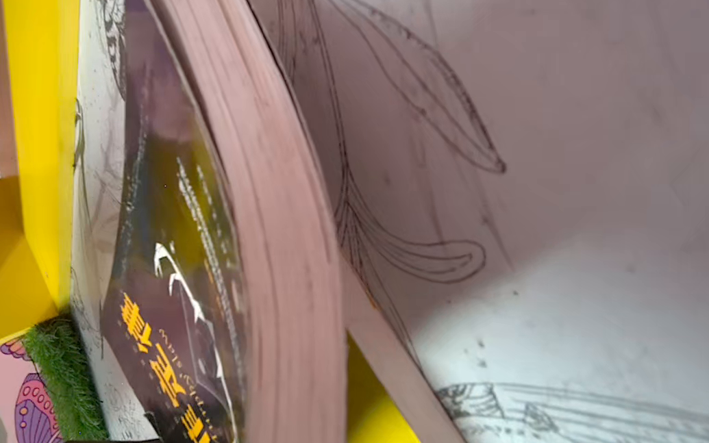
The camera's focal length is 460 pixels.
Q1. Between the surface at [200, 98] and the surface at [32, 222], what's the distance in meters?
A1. 0.494 m.

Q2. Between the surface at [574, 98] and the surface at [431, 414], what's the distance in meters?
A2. 0.086 m.

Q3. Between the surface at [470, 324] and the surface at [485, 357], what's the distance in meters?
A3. 0.009 m.

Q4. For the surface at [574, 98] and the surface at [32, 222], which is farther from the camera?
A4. The surface at [32, 222].

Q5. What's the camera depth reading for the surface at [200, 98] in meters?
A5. 0.090 m.

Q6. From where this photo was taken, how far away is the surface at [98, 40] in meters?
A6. 0.236 m.

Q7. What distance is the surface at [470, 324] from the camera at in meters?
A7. 0.125 m.

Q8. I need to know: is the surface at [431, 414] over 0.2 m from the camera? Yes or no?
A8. No.

